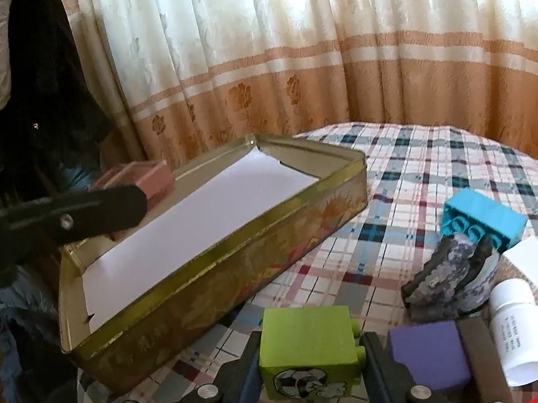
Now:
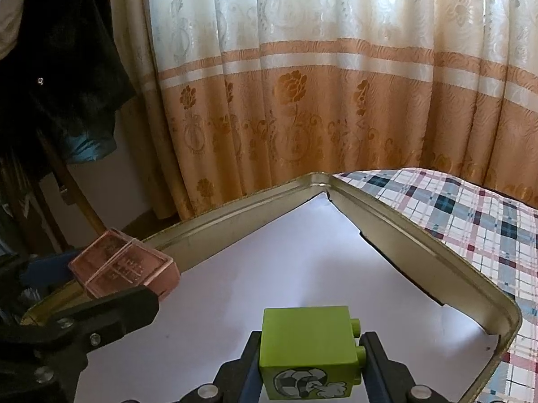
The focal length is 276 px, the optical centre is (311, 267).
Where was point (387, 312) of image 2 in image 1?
[295, 191]
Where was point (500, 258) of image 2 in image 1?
[391, 157]
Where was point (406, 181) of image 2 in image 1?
[321, 134]
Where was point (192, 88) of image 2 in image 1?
[160, 116]
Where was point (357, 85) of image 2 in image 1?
[286, 82]
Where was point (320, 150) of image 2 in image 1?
hidden
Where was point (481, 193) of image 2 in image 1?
[381, 127]
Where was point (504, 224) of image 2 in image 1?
[398, 139]
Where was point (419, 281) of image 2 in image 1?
[316, 173]
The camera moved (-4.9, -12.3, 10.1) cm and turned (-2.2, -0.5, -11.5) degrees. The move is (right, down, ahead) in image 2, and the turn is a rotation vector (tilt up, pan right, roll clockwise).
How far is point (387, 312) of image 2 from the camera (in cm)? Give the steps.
Same point in image 1: (295, 191)
Lens distortion: small
Corrected for the turn = (295, 191) rotated by (2.2, 0.5, 11.5) degrees = (314, 178)
Parallax in y = 178 - 312 = -134 px
Pixels from centre = 178 - 267 = -89 px
Depth = (focal length · move down - pixels from centre · move ahead) / parallax = (276 · (-12.3) - (-89) · 10.1) / (-134) = (-3394.8 - (-898.9)) / (-134) = -2495.9 / (-134) = 18.6 cm
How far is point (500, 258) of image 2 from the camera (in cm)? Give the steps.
Same point in image 1: (391, 157)
Lens distortion: too large to triangulate
Depth ≈ 22.1 cm
